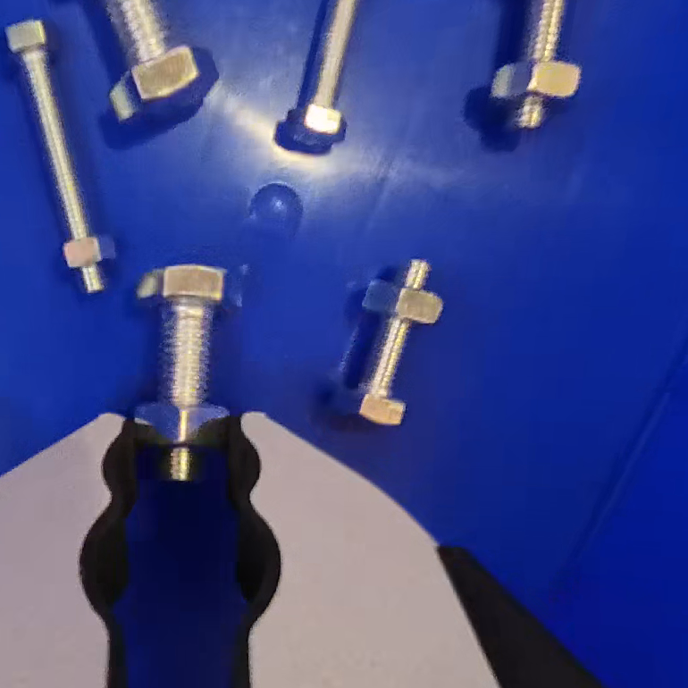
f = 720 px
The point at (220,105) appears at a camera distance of 14cm.
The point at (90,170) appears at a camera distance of 13cm.
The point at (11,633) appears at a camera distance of 7cm.
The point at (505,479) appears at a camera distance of 16cm.
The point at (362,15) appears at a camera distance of 15cm.
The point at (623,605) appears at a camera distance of 15cm.
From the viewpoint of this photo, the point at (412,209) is 15cm away.
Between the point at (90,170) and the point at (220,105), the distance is 3cm.
